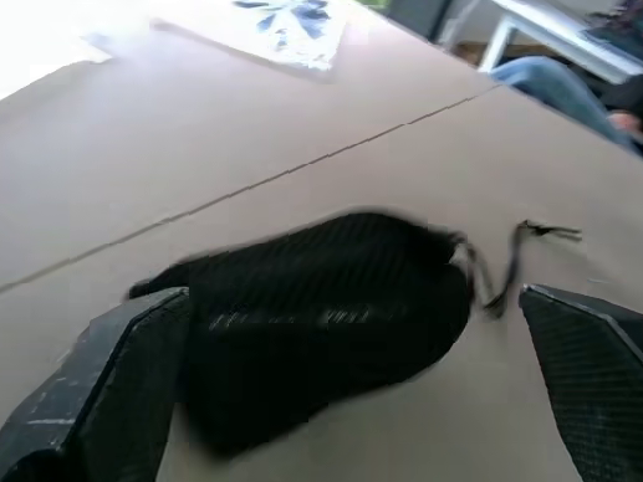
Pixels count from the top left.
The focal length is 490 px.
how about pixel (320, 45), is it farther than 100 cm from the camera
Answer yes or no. No
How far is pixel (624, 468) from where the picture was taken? 6.8 cm
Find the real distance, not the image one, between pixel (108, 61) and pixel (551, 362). 34.5 cm
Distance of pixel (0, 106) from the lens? 26.4 cm
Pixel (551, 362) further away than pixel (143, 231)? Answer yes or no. No
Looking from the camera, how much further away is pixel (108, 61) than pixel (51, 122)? 7.1 cm
